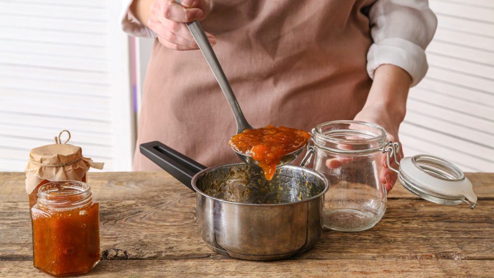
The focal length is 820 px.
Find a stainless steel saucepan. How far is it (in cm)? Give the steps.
Location: (250, 205)
Endpoints: (140, 150), (321, 230)
Apparent size = sqrt((321 - 140)^2 + (230 - 150)^2) = 198 px
Real size ≈ 22.8 cm
Depth = focal length * real size / apparent size = 820 * 22.8 / 198 = 94.4 cm
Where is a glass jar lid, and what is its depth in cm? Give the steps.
Location: (433, 178)
Endpoints: (383, 150), (476, 200)
Apparent size = sqrt((476 - 383)^2 + (200 - 150)^2) = 106 px
Real size ≈ 12.1 cm
Depth = focal length * real size / apparent size = 820 * 12.1 / 106 = 93.6 cm
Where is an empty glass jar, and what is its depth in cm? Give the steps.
Location: (350, 173)
Endpoints: (346, 120), (356, 230)
Apparent size = sqrt((356 - 346)^2 + (230 - 120)^2) = 110 px
Real size ≈ 14.0 cm
Depth = focal length * real size / apparent size = 820 * 14.0 / 110 = 104.4 cm
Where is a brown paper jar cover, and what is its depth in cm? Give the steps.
Location: (57, 164)
Endpoints: (24, 170), (103, 163)
Apparent size = sqrt((103 - 24)^2 + (170 - 163)^2) = 79 px
Real size ≈ 9.8 cm
Depth = focal length * real size / apparent size = 820 * 9.8 / 79 = 101.7 cm
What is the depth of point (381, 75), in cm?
123.7
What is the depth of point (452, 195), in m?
0.92
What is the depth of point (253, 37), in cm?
123.1
